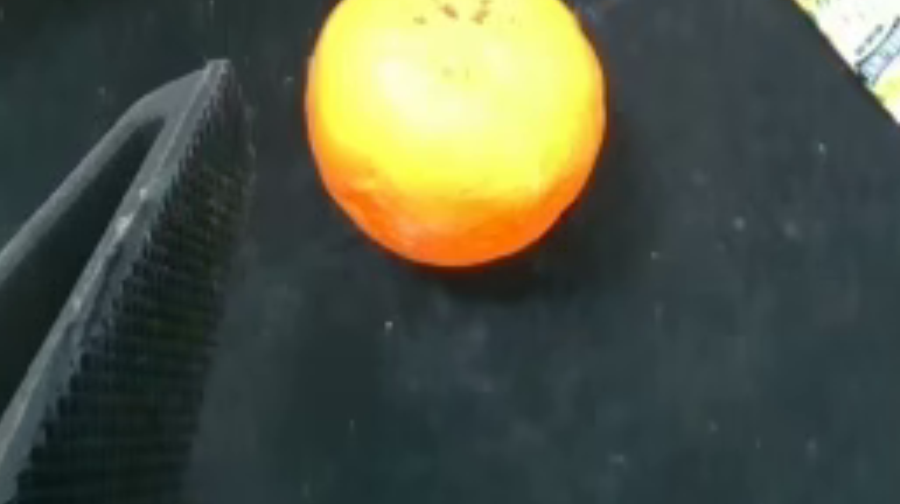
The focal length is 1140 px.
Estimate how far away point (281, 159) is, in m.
0.304
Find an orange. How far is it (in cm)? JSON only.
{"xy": [450, 71], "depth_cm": 24.8}
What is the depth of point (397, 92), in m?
0.246
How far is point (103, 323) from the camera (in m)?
0.084
